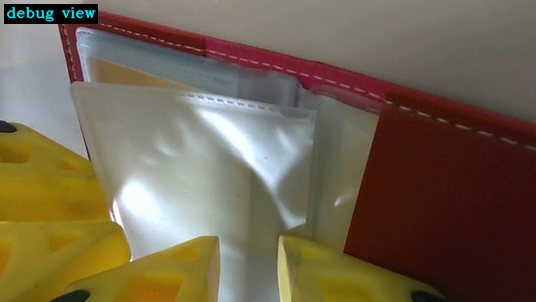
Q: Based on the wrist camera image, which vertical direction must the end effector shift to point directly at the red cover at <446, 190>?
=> up
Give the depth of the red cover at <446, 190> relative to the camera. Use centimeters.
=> approx. 6.2 cm
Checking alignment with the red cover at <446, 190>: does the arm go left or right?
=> right
